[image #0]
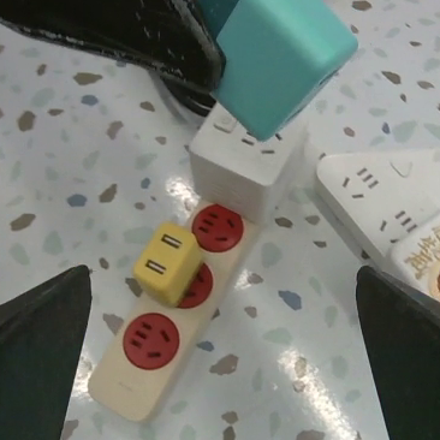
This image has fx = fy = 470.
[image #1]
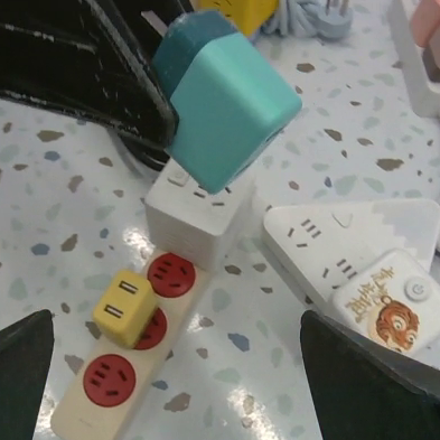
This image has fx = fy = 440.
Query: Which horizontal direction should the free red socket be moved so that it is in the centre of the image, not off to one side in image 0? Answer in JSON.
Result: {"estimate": "right"}
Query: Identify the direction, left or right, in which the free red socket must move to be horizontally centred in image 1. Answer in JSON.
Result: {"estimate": "right"}
